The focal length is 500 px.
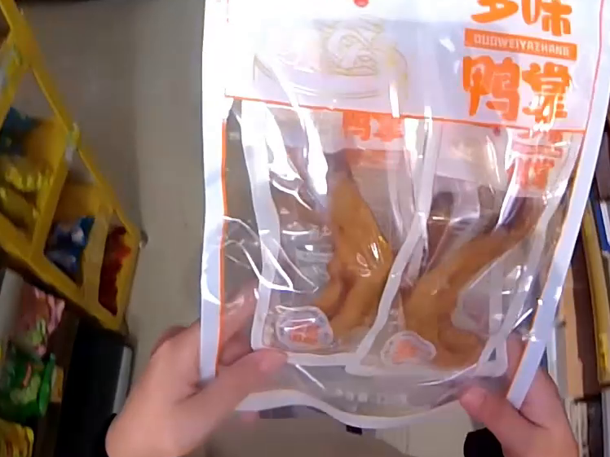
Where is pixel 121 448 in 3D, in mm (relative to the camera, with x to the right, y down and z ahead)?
(-106, 138, 266)

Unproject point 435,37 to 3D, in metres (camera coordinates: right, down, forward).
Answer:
(0.056, -0.080, 0.197)

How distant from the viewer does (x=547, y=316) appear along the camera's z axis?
0.250m

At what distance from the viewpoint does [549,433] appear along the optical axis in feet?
0.865

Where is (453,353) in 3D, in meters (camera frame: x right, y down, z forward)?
(0.079, 0.071, 0.259)

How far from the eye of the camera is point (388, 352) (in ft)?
0.836

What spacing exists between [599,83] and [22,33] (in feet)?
2.837

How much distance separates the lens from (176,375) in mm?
252

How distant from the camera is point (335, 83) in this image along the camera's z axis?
0.204m

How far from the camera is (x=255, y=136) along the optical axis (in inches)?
8.71

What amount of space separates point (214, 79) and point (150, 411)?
18.2 cm

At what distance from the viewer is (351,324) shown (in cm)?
24.7

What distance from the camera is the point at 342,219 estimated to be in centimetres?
22.8

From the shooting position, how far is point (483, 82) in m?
0.200
